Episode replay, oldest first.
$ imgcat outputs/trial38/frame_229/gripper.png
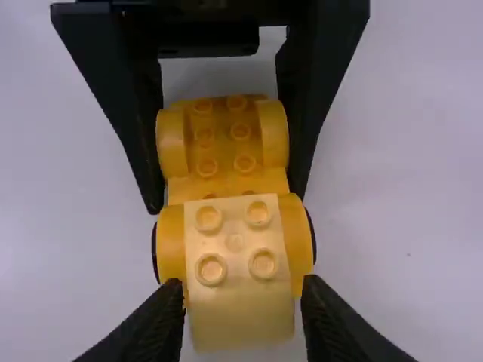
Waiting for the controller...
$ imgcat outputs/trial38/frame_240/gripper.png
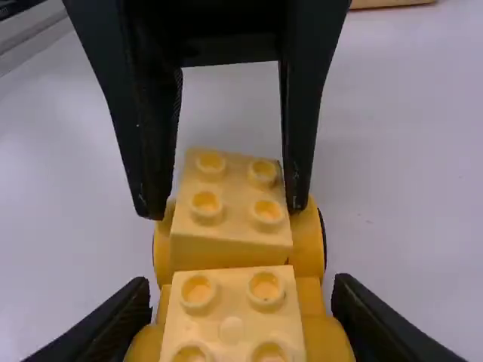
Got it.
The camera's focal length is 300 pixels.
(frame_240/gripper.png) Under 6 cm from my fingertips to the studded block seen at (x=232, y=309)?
Yep.
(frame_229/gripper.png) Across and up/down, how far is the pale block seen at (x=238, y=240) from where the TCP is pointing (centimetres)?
The gripper is lined up with the pale block seen at (x=238, y=240) once it moves 0.2 cm to the left and 1.3 cm up.
